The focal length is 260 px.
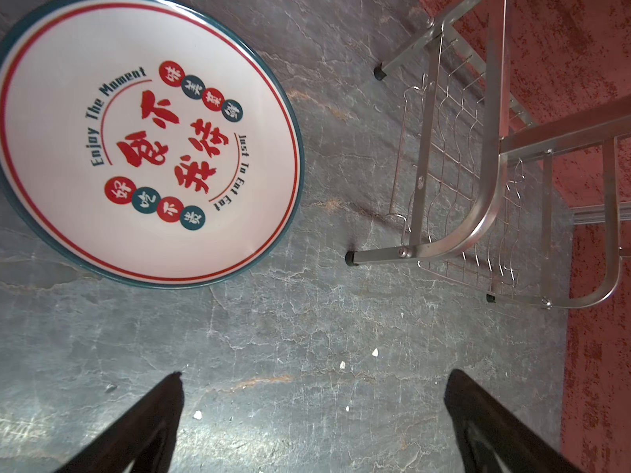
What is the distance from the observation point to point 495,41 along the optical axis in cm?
19.9

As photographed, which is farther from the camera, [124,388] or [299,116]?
[299,116]

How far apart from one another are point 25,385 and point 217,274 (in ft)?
0.408

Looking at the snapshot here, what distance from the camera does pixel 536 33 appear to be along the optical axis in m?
0.415

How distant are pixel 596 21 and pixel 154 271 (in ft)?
2.072

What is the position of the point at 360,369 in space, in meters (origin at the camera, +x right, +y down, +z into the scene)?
(0.050, 0.139, 0.299)

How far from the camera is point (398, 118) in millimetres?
361

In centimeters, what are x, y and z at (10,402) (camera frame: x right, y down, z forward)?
(-18.1, 9.2, 15.8)

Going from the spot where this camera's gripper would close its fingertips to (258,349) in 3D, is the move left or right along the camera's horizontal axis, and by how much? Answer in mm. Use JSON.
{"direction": "left", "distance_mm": 51}

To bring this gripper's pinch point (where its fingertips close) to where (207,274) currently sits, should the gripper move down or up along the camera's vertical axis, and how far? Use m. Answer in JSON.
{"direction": "up", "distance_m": 0.024}

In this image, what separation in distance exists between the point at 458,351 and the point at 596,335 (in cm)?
53.1

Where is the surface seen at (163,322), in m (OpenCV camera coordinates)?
(-0.115, 0.061, 0.201)

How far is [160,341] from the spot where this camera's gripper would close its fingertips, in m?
0.157

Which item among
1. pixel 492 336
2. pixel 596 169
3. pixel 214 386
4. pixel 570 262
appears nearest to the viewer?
pixel 214 386

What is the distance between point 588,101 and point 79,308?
2.518 ft

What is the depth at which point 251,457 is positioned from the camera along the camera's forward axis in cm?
23.0

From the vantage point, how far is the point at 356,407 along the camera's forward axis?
0.961 feet

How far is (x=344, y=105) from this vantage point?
12.20 inches

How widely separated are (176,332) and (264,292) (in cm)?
7.5

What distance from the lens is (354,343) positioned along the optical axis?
0.973 ft

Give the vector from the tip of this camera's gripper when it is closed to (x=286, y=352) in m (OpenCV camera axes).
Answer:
(-0.027, 0.053, 0.158)

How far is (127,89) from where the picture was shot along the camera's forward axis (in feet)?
0.623

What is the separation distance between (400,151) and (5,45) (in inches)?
13.78

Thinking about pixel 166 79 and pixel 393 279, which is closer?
pixel 166 79

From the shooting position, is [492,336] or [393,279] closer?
[393,279]

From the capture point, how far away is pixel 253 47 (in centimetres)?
25.2

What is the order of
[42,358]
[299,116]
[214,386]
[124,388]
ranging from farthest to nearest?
[299,116] > [214,386] > [124,388] > [42,358]
